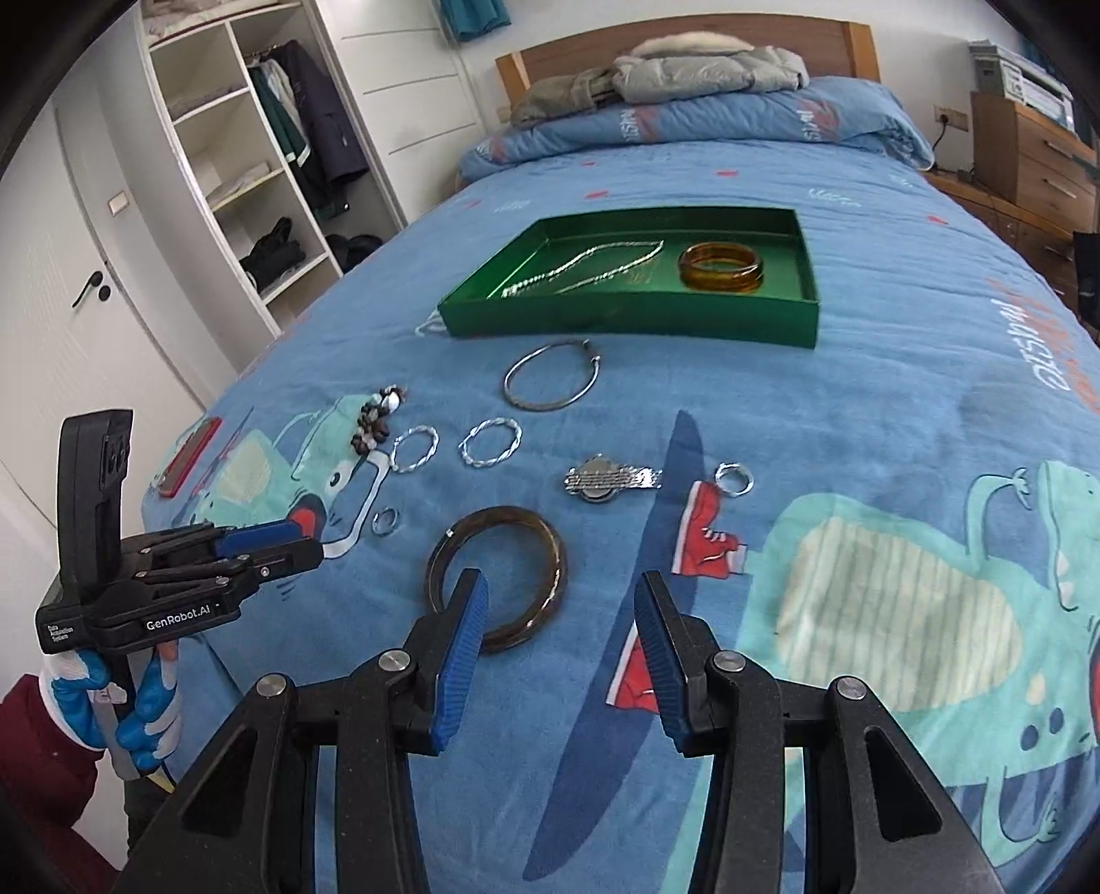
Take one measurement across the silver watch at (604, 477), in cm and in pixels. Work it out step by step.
Physical size ≈ 4.3 cm
Endpoints: (565, 488), (647, 467)
Size in the image = √((647 - 565)² + (488 - 467)²) = 85 px
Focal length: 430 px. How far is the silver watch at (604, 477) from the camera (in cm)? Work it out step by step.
Distance = focal length · physical size / size in the image = 430 · 4.3 / 85 = 21.8 cm
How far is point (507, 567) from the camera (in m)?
0.20
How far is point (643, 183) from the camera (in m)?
0.60
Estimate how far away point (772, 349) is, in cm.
24.3
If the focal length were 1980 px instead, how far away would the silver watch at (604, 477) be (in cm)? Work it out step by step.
Distance = focal length · physical size / size in the image = 1980 · 4.3 / 85 = 100.2 cm
